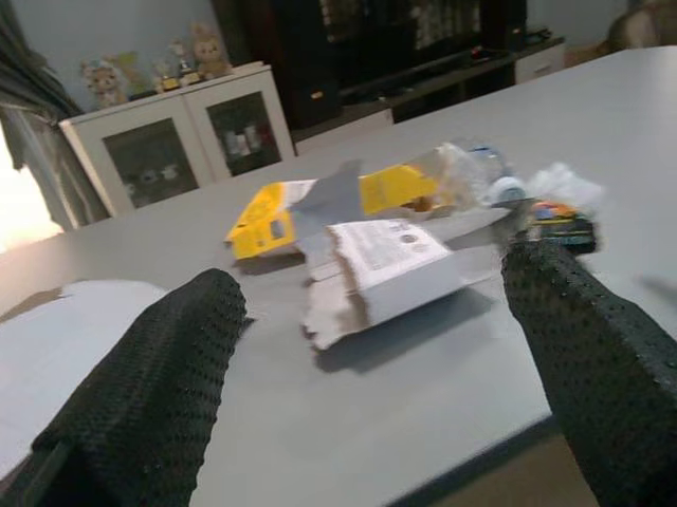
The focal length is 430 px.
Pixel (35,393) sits 23.0 centimeters from the camera.
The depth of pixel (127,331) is 7.2 centimeters.
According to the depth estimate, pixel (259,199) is 47.5 centimeters from the camera.
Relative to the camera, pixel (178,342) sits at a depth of 7.0 centimeters.
